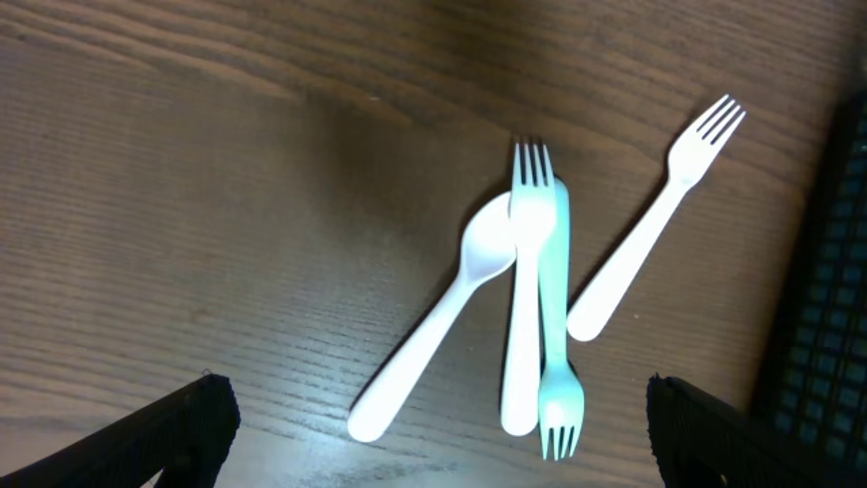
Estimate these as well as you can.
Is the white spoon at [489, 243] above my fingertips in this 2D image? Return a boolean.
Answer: True.
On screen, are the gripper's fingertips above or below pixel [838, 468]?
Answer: Above.
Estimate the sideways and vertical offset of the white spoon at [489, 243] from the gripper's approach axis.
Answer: Right 1.1 in, down 1.2 in.
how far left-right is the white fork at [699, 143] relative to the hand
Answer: Right 6.0 in.
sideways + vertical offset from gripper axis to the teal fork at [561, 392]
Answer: Right 2.7 in, down 4.2 in.
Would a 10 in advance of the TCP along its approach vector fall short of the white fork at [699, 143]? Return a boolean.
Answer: False
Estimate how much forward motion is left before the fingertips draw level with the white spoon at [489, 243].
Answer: 5.6 in.
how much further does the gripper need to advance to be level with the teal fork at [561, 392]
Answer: 4.3 in.
